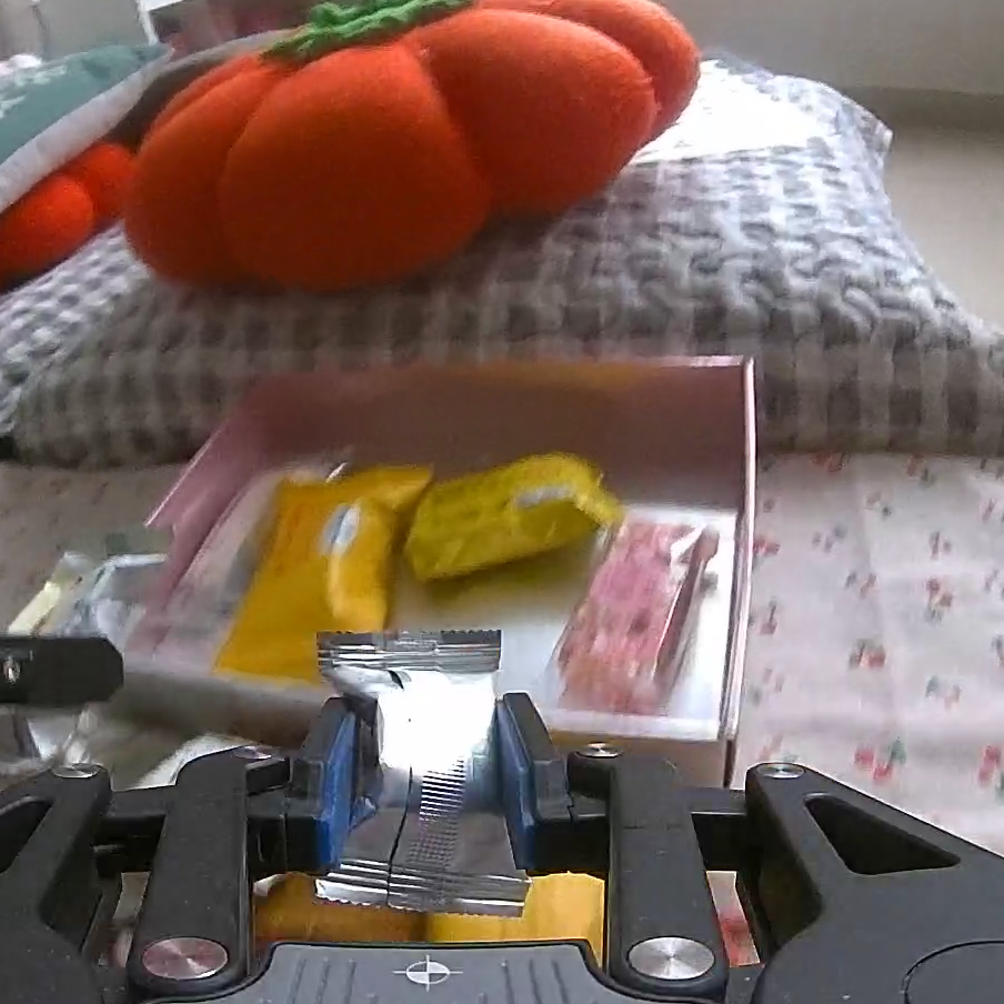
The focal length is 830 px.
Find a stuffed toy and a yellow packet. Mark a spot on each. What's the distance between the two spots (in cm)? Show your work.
Stuffed toy: at (338, 158), depth ~ 36.6 cm
Yellow packet: at (331, 544), depth ~ 32.0 cm
Offset across the image ~ 18.1 cm
Depth offset = 36.6 - 32.0 = 4.6 cm
Straight-line distance = sqrt(offset across the image**2 + depth offset**2) = sqrt(18.1**2 + 4.6**2) = 18.7 cm
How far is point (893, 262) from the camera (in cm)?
36.0
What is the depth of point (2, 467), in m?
0.53
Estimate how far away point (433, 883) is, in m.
0.11
